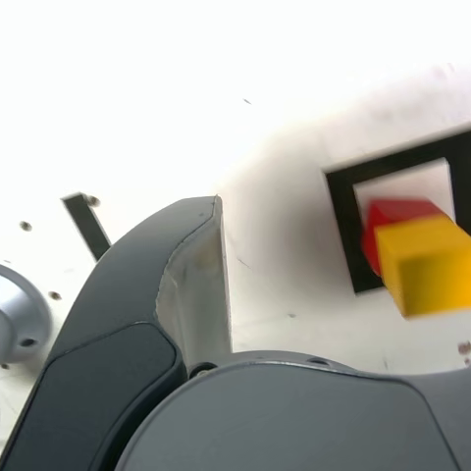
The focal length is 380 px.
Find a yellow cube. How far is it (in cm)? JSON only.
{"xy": [429, 257], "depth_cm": 20.1}
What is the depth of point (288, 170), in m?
0.27
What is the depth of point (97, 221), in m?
0.30
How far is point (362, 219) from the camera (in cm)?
27.7
